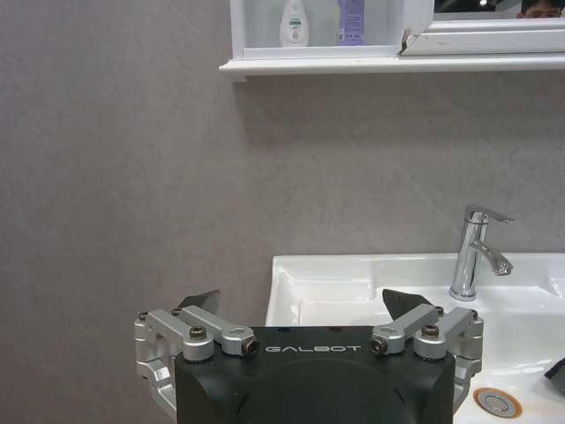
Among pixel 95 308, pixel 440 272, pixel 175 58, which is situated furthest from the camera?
pixel 95 308

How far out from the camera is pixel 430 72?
67.6cm

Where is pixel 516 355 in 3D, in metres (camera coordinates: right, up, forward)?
(0.447, -0.269, 0.664)

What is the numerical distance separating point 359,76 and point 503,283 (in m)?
0.540

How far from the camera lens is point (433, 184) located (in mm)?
732

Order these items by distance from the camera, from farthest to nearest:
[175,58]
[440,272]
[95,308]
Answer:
[95,308], [440,272], [175,58]

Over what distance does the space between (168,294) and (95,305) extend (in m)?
0.181

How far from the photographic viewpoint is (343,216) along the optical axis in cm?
75.5

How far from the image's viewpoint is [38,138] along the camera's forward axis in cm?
72.6

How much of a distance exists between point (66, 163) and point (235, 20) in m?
0.469

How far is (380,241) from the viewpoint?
0.768 m

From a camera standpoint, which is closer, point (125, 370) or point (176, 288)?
point (176, 288)

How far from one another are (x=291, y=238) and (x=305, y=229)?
37 mm

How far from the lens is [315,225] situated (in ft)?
2.498

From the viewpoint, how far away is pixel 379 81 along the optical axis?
682mm

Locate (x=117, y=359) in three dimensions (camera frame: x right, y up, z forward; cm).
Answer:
(-41.7, -36.2, 86.8)

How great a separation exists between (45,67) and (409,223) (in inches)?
32.03

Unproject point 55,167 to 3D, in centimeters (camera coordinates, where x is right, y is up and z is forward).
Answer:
(-49.1, 10.4, 74.2)

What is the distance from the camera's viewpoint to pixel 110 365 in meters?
0.873

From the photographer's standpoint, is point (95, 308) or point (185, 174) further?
point (95, 308)

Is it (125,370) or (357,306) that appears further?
(125,370)

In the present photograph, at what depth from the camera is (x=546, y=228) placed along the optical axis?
2.475ft

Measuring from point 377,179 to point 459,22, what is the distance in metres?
0.307
